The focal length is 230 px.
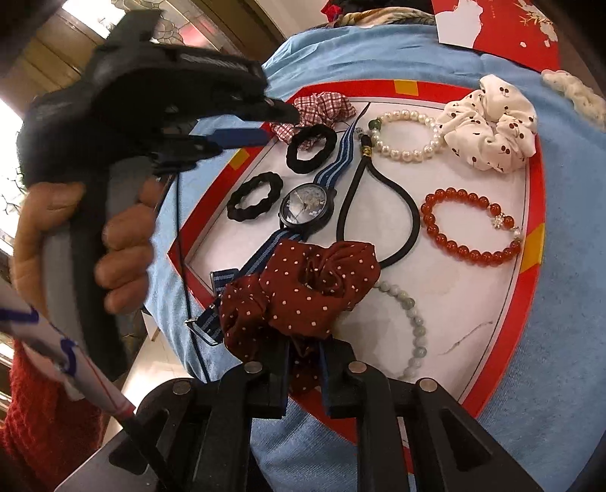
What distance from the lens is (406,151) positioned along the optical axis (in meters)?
0.15

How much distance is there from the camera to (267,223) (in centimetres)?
18.9

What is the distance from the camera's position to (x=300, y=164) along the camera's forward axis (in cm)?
18.4

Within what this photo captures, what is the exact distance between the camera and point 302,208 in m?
0.16

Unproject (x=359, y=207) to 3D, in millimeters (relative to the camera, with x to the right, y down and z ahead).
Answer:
(41, -36, 154)

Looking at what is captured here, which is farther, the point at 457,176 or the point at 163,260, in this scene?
the point at 163,260

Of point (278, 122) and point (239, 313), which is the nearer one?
point (239, 313)

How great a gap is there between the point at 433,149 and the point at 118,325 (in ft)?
0.72

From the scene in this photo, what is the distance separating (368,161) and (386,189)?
0.03 metres

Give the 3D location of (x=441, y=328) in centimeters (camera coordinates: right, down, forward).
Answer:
(7.5, 3.6, 10.3)

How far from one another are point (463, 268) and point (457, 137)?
0.293 feet

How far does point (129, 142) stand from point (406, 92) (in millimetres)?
234

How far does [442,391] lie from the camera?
6.0 cm

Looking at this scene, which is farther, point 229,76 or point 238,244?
point 238,244

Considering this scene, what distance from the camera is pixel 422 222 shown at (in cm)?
12.8

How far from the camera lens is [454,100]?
13.7 cm

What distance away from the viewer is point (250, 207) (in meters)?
0.19

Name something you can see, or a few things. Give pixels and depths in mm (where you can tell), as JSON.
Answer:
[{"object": "dark red dotted scrunchie", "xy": [299, 291], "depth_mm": 96}, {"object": "red knitted sleeve", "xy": [34, 409]}, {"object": "red tray", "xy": [531, 182]}]
